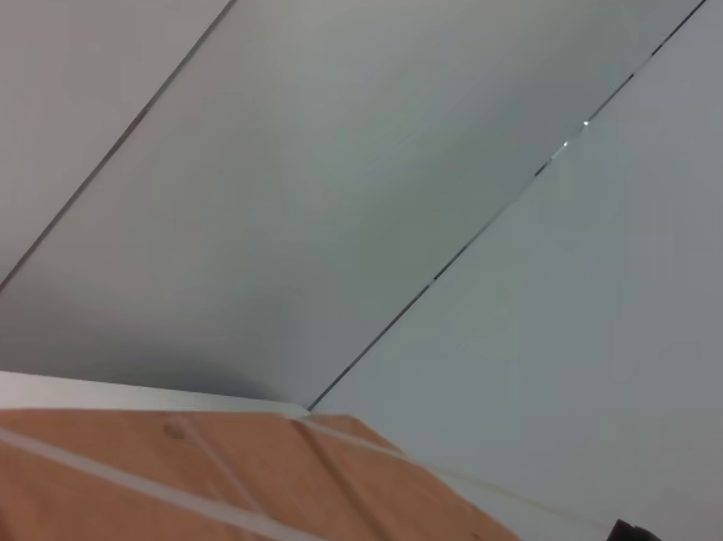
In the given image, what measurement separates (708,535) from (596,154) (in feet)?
1.152

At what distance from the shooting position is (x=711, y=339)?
0.663 metres

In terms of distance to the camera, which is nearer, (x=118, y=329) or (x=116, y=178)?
(x=116, y=178)

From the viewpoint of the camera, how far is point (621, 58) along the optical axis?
724mm

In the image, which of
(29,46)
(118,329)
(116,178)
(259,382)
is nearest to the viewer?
(29,46)

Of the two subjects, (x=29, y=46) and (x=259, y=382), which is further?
(x=259, y=382)

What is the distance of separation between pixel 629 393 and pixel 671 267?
0.120m

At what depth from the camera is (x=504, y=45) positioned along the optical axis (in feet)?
2.224

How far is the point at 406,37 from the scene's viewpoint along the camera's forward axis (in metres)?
0.640

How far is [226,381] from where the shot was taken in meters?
0.768

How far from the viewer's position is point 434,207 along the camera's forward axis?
74.3cm

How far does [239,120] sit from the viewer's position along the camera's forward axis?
2.043 ft

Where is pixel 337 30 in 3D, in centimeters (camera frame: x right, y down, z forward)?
(-2.0, -19.5, 61.4)

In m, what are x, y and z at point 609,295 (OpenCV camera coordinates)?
(0.230, 0.024, 0.709)

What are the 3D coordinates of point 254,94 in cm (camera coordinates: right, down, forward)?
(-8.8, -14.4, 61.6)

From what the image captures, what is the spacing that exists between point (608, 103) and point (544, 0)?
0.129m

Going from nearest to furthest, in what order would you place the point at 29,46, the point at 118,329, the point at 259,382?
the point at 29,46
the point at 118,329
the point at 259,382

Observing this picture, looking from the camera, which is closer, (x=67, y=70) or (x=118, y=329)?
(x=67, y=70)

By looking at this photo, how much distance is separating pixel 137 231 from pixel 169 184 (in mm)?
51

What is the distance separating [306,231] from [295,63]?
16.0cm

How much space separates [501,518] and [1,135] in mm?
539

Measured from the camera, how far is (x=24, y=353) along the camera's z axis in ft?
2.179

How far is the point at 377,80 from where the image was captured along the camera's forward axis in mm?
650
